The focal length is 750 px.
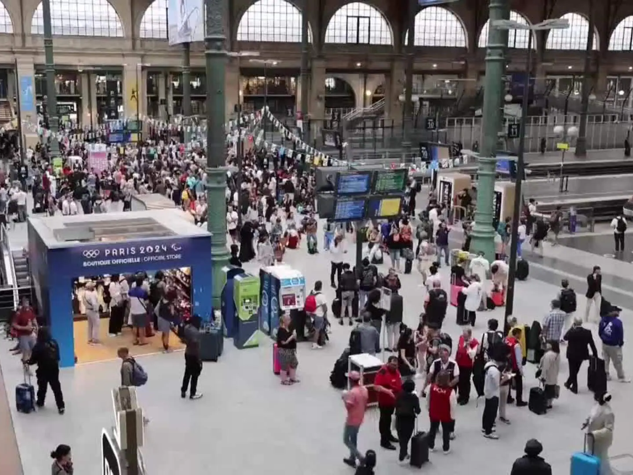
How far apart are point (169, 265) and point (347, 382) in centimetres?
440

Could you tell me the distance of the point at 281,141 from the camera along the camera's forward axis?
4545cm

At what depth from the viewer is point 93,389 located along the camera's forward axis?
12.3 meters

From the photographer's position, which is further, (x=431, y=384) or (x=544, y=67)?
(x=544, y=67)

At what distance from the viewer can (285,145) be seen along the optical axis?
4900 cm

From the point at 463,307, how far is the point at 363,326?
4162 mm

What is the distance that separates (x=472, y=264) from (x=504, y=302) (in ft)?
3.73

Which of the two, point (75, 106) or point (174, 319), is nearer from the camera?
point (174, 319)

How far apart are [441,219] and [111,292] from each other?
12.0 m

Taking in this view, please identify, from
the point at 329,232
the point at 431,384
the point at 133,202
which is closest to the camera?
the point at 431,384

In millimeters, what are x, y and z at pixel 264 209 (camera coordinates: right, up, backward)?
(-1950, 1052, -28091)

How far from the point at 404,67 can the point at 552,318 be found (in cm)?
4777

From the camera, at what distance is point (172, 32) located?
3526 centimetres

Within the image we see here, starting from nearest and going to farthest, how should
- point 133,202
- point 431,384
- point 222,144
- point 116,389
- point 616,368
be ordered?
1. point 116,389
2. point 431,384
3. point 616,368
4. point 222,144
5. point 133,202

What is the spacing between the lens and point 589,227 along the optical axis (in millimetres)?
28176

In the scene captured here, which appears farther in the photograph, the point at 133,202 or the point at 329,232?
the point at 133,202

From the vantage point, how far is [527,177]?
140ft

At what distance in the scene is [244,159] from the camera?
3938cm

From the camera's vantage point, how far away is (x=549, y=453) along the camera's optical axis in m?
10.3

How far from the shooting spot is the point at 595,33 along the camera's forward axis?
64.7 metres

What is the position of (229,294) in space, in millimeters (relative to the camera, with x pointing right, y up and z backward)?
(-1712, -1122, -14653)

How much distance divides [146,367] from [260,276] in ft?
10.2

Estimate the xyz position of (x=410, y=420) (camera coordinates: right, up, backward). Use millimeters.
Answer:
(1203, -2338, -9646)
